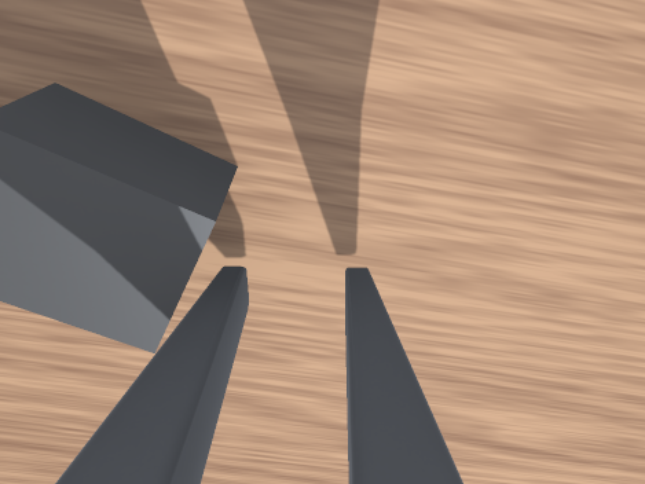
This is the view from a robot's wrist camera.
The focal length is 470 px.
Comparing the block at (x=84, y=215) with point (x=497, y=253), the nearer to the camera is the block at (x=84, y=215).
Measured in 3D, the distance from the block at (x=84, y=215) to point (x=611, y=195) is 0.13 m.
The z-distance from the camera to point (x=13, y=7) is 0.10 m.
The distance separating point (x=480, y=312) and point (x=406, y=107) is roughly 0.07 m.
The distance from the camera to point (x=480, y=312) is 0.14 m.
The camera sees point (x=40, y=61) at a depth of 0.10 m.
